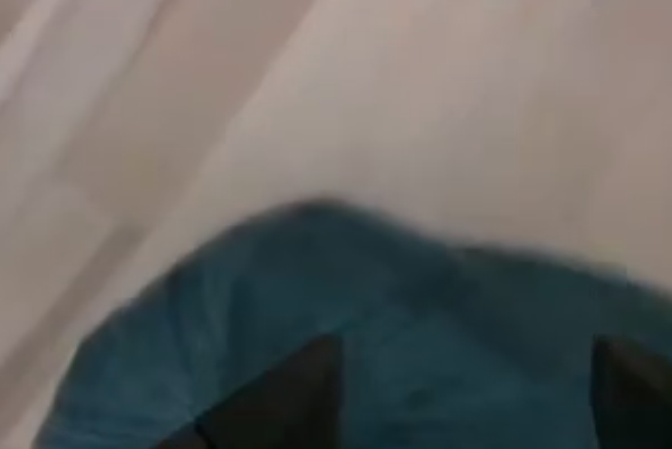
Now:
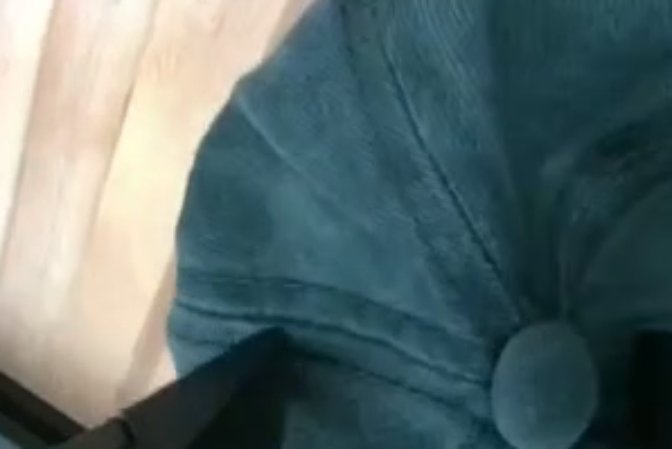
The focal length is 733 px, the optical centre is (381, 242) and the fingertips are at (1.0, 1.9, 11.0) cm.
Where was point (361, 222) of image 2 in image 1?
[157, 385]
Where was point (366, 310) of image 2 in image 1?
[147, 425]
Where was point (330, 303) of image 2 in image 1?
[127, 423]
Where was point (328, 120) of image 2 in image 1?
[150, 341]
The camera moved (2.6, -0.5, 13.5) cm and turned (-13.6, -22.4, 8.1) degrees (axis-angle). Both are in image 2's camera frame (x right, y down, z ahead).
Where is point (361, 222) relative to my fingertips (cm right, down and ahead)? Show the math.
In image 1: (157, 385)
Lens distortion: small
Corrected for the turn = (157, 385) rotated by (13.6, 22.4, -8.1) degrees = (461, 214)
Parallax in x = 461 - 361 = 100 px
Pixels from centre = 461 - 381 = 80 px
Depth = (focal length · move right - pixels from centre · move ahead) / parallax = (733 · 2.6 - 80 · 13.5) / 100 = (1905.8 - 1080) / 100 = 825.8 / 100 = 8.3 cm
Right of the camera = (x - centre x) · depth / focal length = (361 - 381) · 8.3 / 733 = -0.2 cm
Down from the camera = (y - centre y) · depth / focal length = (222 - 242) · 8.3 / 733 = -0.2 cm
Offset = (right, down, depth) - fingertips = (-0.2, -0.2, 8.3) - (1.0, 1.9, 11.0) = (-1.2, -2.1, -2.7) cm
Is that point where the fingertips would close? no
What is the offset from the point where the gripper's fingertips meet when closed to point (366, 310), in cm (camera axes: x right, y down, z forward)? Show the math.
In image 1: (147, 425)
Lens distortion: small
Corrected for the turn = (147, 425) rotated by (13.6, 22.4, -8.1) degrees = (458, 251)
Parallax in x = 458 - 366 = 92 px
Pixels from centre = 458 - 381 = 77 px
Depth = (focal length · move right - pixels from centre · move ahead) / parallax = (733 · 2.6 - 77 · 13.5) / 92 = (1905.8 - 1039.5) / 92 = 866.3 / 92 = 9.4 cm
Right of the camera = (x - centre x) · depth / focal length = (366 - 381) · 9.4 / 733 = -0.2 cm
Down from the camera = (y - centre y) · depth / focal length = (310 - 242) · 9.4 / 733 = 0.9 cm
Offset = (right, down, depth) - fingertips = (-0.2, 0.9, 9.4) - (1.0, 1.9, 11.0) = (-1.2, -1.0, -1.6) cm
Is that point where the fingertips would close? maybe
